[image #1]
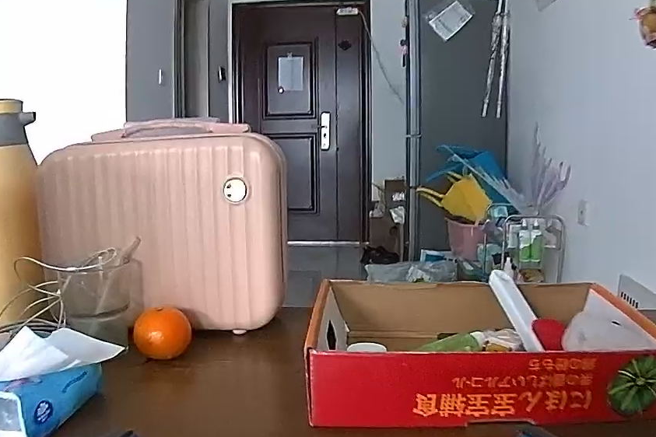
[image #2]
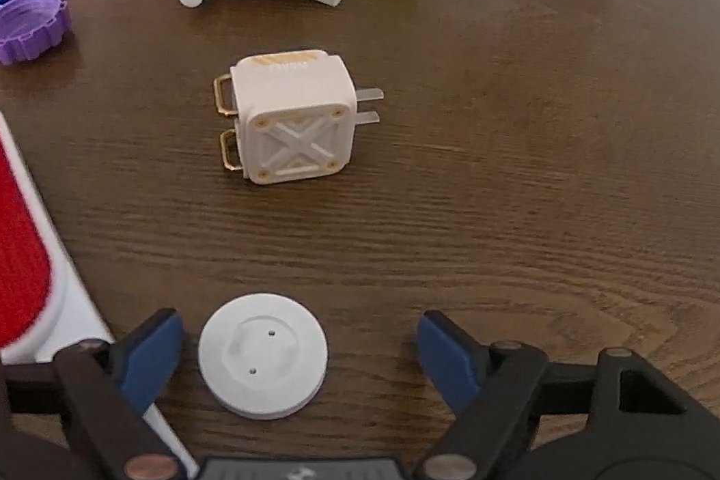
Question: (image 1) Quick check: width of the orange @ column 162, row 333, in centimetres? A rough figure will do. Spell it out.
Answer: Seven centimetres.

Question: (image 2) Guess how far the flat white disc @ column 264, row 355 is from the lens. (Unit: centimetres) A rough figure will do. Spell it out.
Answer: Fifteen centimetres.

